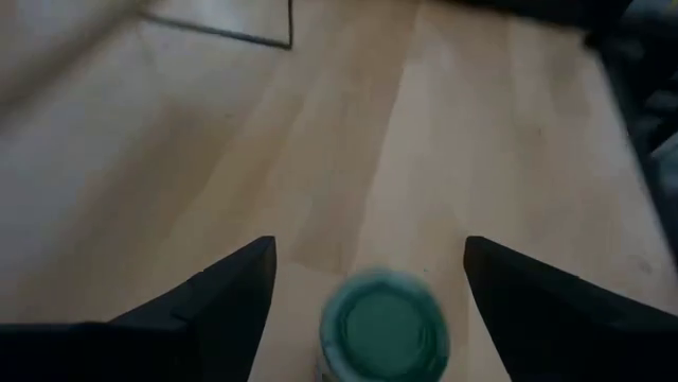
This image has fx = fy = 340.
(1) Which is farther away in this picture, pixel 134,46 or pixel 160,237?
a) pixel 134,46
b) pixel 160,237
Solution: a
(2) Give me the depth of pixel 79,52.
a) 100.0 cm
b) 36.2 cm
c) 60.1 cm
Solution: b
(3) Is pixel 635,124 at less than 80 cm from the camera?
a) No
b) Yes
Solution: b
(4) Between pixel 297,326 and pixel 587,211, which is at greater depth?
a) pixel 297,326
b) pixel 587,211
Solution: b
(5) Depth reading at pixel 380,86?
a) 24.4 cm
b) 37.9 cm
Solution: b
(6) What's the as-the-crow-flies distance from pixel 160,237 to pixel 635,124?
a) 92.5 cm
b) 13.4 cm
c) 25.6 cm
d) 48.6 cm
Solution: d
